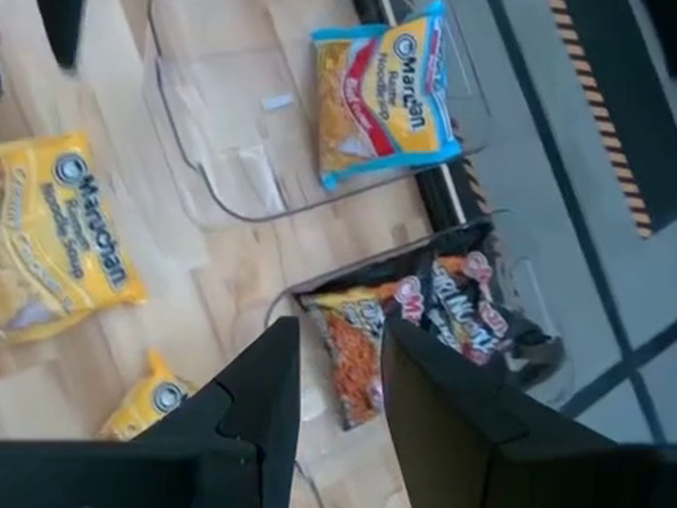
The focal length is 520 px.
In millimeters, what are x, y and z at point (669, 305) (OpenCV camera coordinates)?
(1290, 201, 2076)

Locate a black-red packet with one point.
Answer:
[417,316]

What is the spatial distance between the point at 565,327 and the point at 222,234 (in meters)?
1.625

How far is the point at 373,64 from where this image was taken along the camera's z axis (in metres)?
0.436

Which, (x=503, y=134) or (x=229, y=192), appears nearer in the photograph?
(x=229, y=192)

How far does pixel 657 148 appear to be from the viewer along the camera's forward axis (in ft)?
7.102

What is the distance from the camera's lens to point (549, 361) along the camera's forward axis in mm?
487

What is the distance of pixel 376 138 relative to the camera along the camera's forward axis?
0.434m

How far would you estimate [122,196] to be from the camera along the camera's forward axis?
1.259ft

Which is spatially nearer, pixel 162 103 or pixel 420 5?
pixel 162 103

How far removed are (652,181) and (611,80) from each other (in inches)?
17.26

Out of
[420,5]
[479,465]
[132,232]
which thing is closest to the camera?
[479,465]

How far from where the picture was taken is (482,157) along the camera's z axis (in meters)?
1.702

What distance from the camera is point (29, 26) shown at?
1.201 feet

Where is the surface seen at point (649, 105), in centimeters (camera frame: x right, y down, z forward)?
(127.8, -61.3, 218.0)

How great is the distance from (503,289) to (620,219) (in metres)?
1.805

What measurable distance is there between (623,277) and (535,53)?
886 millimetres

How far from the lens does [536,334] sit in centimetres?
46.4
